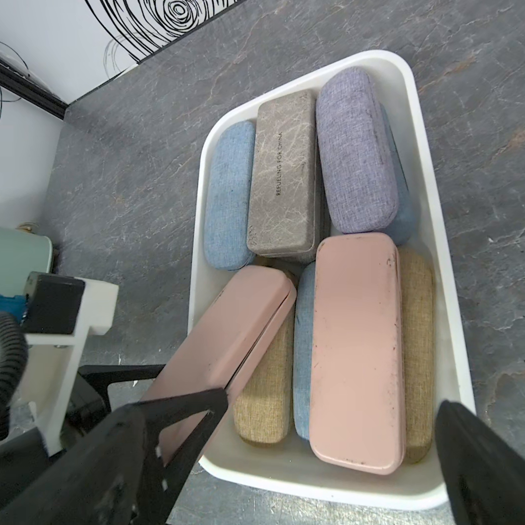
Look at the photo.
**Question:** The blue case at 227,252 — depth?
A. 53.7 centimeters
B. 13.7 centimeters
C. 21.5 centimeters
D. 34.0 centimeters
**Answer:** D.

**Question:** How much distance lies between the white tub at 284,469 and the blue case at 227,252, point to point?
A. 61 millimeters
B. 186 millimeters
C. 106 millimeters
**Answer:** B.

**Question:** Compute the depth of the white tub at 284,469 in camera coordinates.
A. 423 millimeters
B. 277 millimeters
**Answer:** B.

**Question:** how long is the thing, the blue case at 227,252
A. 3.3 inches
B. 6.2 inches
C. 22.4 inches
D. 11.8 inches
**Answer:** B.

